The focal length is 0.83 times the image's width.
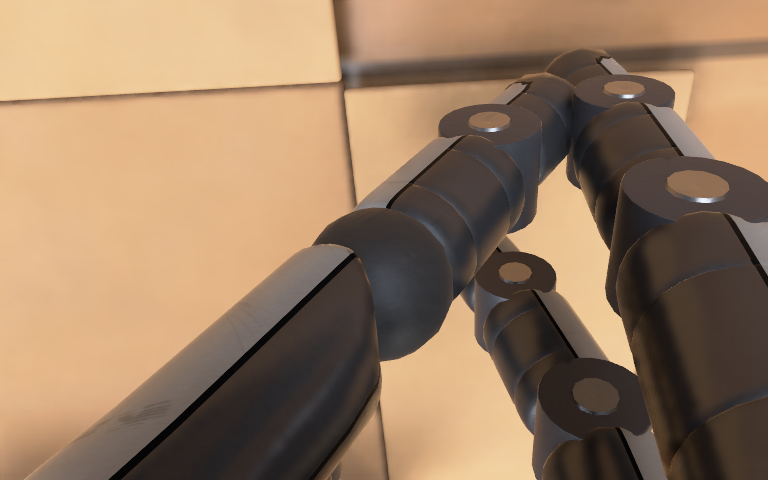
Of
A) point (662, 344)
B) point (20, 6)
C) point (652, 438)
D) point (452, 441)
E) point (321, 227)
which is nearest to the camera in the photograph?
point (662, 344)

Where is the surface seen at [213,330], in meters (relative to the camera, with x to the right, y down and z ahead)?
(-0.017, 0.009, 0.063)

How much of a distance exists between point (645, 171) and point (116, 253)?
17.2 cm

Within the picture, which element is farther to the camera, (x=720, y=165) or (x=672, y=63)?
(x=672, y=63)

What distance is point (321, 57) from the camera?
163mm

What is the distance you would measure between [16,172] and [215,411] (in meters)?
0.169

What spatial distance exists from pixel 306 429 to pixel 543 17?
13.7 centimetres

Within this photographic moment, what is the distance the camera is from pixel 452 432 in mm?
242

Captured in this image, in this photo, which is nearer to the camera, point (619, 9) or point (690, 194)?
point (690, 194)

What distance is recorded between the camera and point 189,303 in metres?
0.215

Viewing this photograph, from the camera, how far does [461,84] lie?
166 mm

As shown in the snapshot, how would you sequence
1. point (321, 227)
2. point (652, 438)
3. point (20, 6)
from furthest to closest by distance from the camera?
point (321, 227)
point (20, 6)
point (652, 438)

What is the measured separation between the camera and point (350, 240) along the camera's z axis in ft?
0.244

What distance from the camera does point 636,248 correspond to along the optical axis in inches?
2.94

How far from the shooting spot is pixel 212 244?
0.201 meters

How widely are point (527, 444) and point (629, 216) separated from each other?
186 millimetres

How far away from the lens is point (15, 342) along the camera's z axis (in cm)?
23.0

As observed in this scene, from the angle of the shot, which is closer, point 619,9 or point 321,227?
point 619,9

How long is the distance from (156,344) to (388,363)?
0.083m

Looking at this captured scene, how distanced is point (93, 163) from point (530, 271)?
132mm

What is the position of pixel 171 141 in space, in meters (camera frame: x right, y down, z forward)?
(-0.060, -0.028, 0.181)

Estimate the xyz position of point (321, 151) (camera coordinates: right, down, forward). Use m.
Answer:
(-0.018, -0.025, 0.181)

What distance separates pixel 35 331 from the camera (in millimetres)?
226
